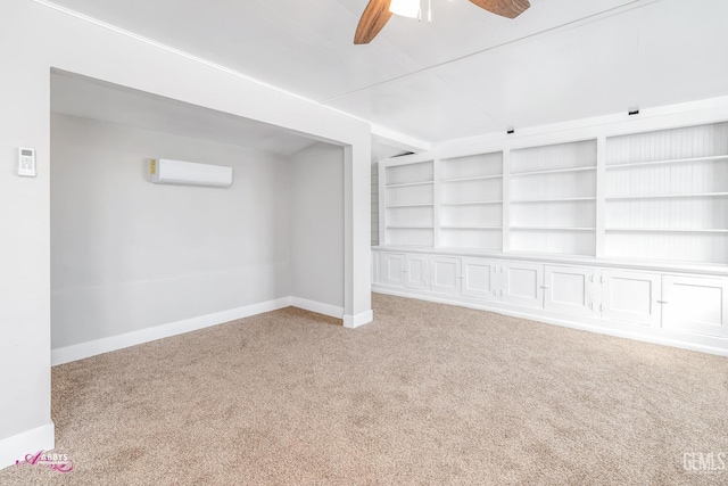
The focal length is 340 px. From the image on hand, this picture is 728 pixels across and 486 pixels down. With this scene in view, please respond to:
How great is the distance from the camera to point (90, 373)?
2.72m

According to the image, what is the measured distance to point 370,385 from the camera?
99.3 inches

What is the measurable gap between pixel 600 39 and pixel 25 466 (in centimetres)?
416

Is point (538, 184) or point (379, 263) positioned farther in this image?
point (379, 263)

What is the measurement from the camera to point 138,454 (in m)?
1.78

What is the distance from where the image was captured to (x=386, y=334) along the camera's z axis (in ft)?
12.0

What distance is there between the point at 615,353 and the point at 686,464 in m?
1.64

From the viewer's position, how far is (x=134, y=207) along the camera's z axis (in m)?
3.36

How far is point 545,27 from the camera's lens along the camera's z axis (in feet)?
6.93

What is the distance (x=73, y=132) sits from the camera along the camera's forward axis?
298cm

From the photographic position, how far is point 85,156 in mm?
3047

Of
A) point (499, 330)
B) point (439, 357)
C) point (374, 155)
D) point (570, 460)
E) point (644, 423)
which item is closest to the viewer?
point (570, 460)

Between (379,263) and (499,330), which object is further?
(379,263)

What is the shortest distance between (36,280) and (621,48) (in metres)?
3.91

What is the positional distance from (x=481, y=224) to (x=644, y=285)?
2.01m

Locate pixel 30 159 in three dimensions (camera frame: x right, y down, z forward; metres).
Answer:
(-1.72, -0.43, 1.74)

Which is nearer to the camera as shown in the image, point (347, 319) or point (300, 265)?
point (347, 319)

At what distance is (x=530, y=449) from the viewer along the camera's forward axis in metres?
1.80

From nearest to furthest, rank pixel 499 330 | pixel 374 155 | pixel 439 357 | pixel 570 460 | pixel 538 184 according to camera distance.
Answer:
pixel 570 460, pixel 439 357, pixel 499 330, pixel 538 184, pixel 374 155

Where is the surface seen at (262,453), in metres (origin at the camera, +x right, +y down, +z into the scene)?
(-0.54, 1.12, 1.79)

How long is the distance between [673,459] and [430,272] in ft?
11.6

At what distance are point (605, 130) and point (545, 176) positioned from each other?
2.73 feet

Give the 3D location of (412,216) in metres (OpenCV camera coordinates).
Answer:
(0.82, -0.44, 5.69)
